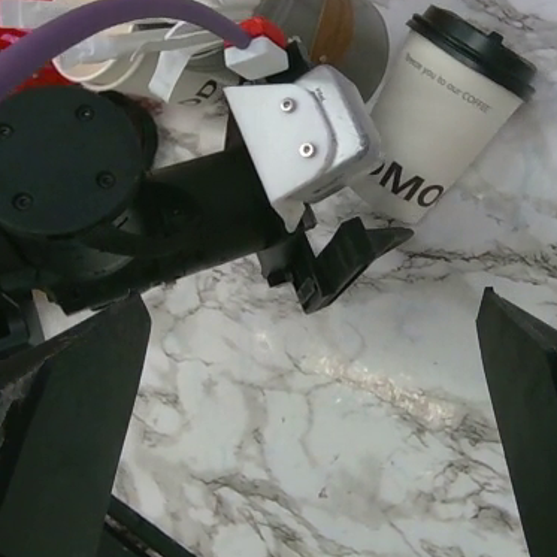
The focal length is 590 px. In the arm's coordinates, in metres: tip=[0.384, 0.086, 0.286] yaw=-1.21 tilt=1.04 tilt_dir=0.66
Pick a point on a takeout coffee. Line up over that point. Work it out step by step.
Takeout coffee: pixel (448, 117)
Going straight down, the gripper lands at: (511, 296)
Gap right in the picture ~ -0.017 m
Gap up in the picture ~ 0.103 m
Picture right, in the arm's axes = (cos(yaw), sin(yaw)) = (cos(-1.21), sin(-1.21)) = (0.353, -0.936)
Picture up, in the arm's axes = (-sin(yaw), cos(yaw)) = (0.936, 0.353)
Move = gap right * picture right + gap up * picture up = -0.017 * (0.353, -0.936) + 0.103 * (0.936, 0.353) = (0.090, 0.052) m
Goal = tip + move = (0.384, 0.086) + (0.090, 0.052) = (0.474, 0.138) m
Length of the move = sqrt(0.090**2 + 0.052**2) = 0.104 m
Lined up to begin with (within 0.02 m)? 0.104 >= 0.02, so no
